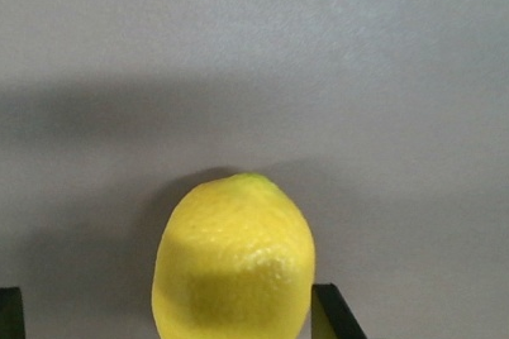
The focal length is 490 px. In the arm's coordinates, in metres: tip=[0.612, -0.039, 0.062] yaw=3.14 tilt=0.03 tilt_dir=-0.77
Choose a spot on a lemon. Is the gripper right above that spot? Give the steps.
Lemon: at (234, 276)
Where the gripper would land: (170, 279)
Error right in the picture ~ 0.022 m
Error up in the picture ~ 0.004 m
Picture right, in the arm's axes = (cos(yaw), sin(yaw)) = (cos(3.14), sin(3.14)) = (-1.000, 0.002)
Picture up, in the arm's axes = (-sin(yaw), cos(yaw)) = (-0.002, -1.000)
Move = error right * picture right + error up * picture up = 0.022 * (-1.000, 0.002) + 0.004 * (-0.002, -1.000) = (-0.022, -0.004) m
Target = tip + move = (0.612, -0.039) + (-0.022, -0.004) = (0.590, -0.043) m
Distance to move = sqrt((-0.022)**2 + (-0.004)**2) = 0.022 m
Lined up (within 0.02 m)? 0.022 >= 0.02, so no
